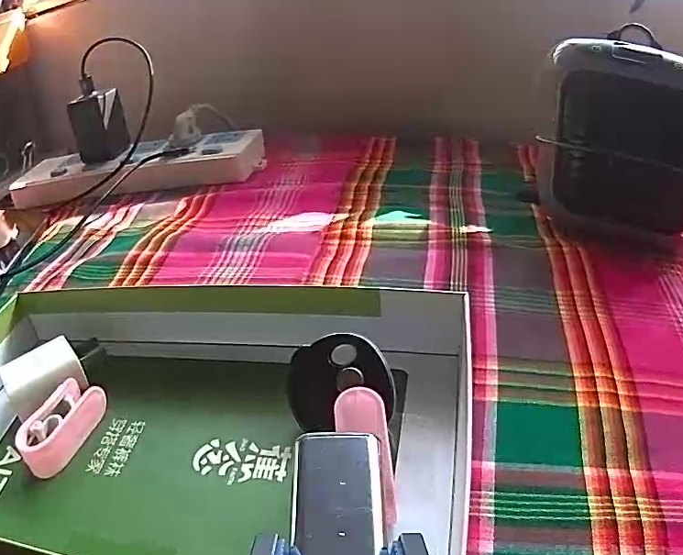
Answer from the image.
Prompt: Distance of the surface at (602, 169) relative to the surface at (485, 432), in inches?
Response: 8.1 in

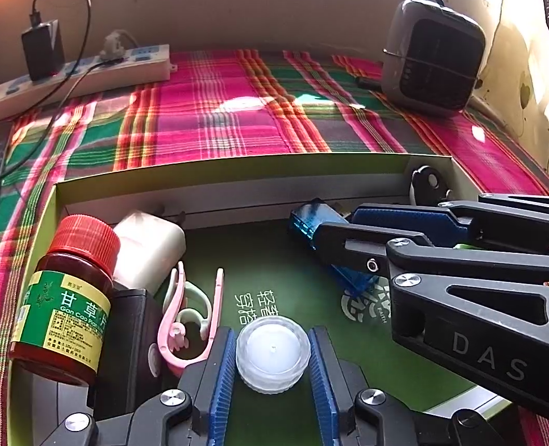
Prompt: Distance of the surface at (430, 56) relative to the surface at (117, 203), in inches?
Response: 13.0 in

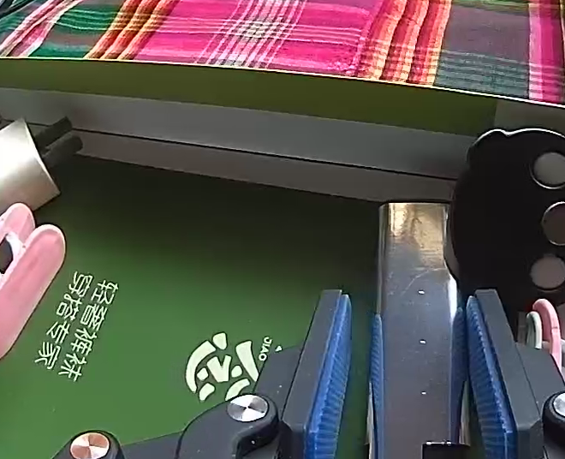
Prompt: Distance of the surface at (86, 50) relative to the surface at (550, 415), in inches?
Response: 9.4 in

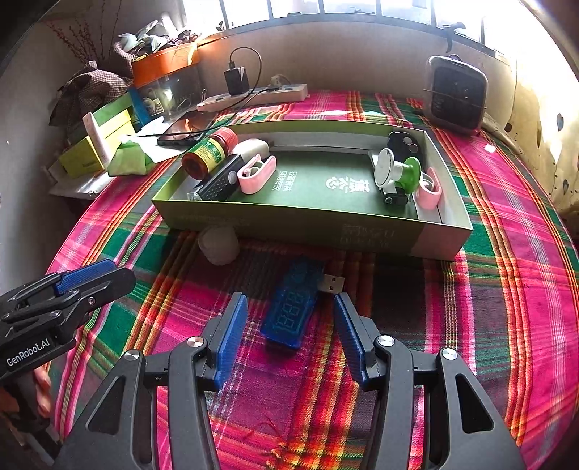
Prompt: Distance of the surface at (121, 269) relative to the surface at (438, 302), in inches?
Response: 8.1 in

